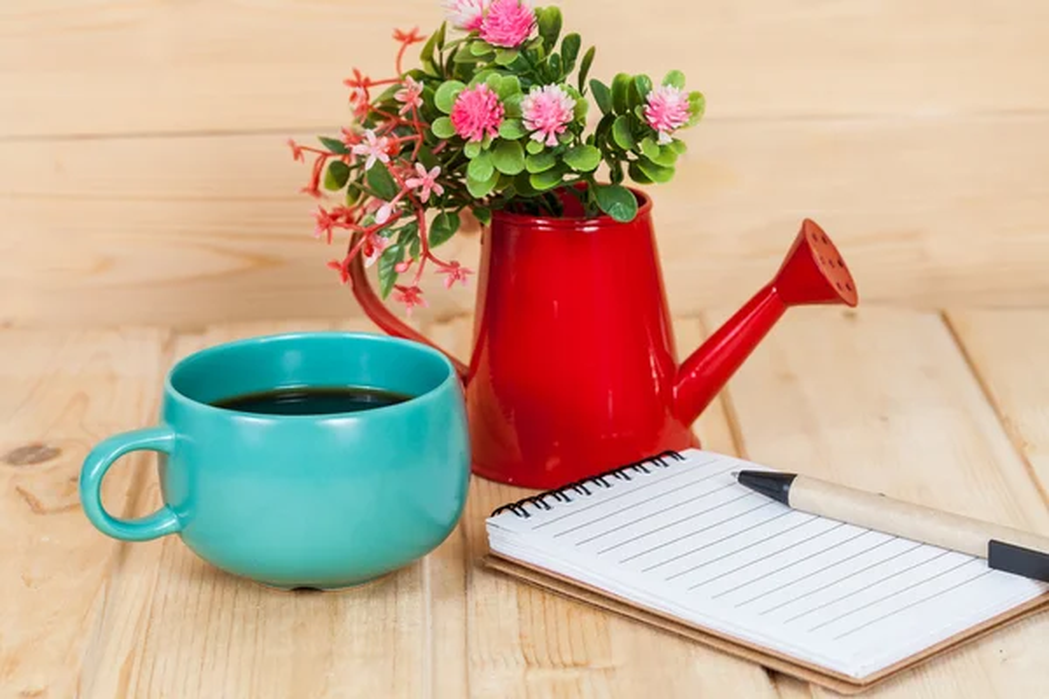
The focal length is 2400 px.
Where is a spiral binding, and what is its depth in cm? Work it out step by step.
Pixel: (586, 483)
Edge pixels: (492, 516), (680, 455)
Size in the image = √((680 - 492)² + (516 - 455)²) = 198 px
Physical size ≈ 7.3 cm
Distance = focal length × physical size / size in the image = 2400 × 7.3 / 198 = 88.5 cm
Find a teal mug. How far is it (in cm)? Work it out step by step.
Pixel: (301, 462)
Edge pixels: (81, 483), (469, 448)
Size in the image = √((469 - 81)² + (483 - 448)²) = 390 px
Physical size ≈ 13.4 cm
Distance = focal length × physical size / size in the image = 2400 × 13.4 / 390 = 82.5 cm
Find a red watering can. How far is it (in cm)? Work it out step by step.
Pixel: (597, 343)
Edge pixels: (383, 329), (852, 283)
Size in the image = √((852 - 383)² + (329 - 283)²) = 471 px
Physical size ≈ 18.5 cm
Distance = focal length × physical size / size in the image = 2400 × 18.5 / 471 = 94.3 cm
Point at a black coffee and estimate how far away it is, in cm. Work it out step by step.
Pixel: (312, 401)
Edge pixels: (212, 404), (409, 397)
Size in the image = √((409 - 212)² + (404 - 397)²) = 197 px
Physical size ≈ 7.2 cm
Distance = focal length × physical size / size in the image = 2400 × 7.2 / 197 = 87.7 cm
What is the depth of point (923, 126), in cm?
121.4
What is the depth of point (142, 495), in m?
0.957
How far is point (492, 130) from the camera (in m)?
0.873
